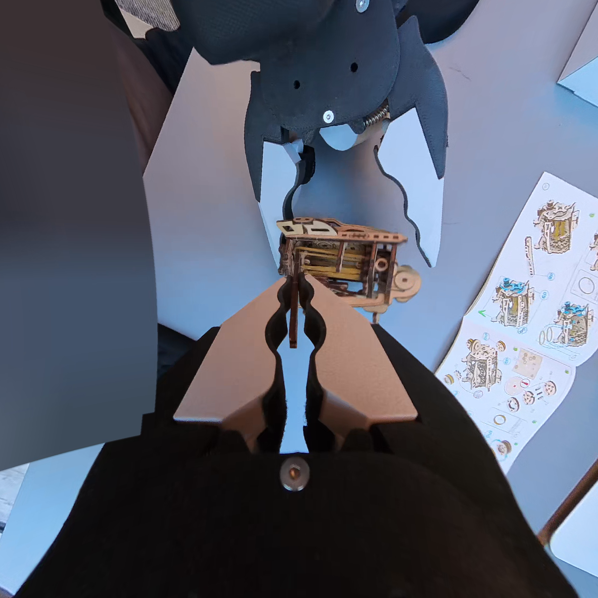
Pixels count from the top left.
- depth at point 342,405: 67 mm.
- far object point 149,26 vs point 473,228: Point 149,26.
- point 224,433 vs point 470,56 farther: Point 470,56.
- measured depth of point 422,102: 127 mm.
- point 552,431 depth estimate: 287 mm.
